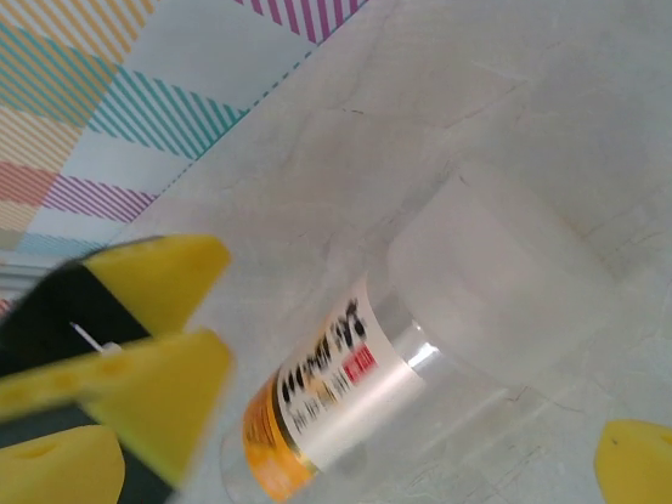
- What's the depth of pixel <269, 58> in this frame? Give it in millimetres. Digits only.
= 305
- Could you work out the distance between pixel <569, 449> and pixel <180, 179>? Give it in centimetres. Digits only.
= 36.3
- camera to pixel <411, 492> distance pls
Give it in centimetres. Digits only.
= 18.6
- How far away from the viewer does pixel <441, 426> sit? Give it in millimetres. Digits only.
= 174
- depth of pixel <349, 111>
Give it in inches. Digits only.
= 9.7
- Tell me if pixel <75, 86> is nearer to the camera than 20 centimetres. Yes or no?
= no
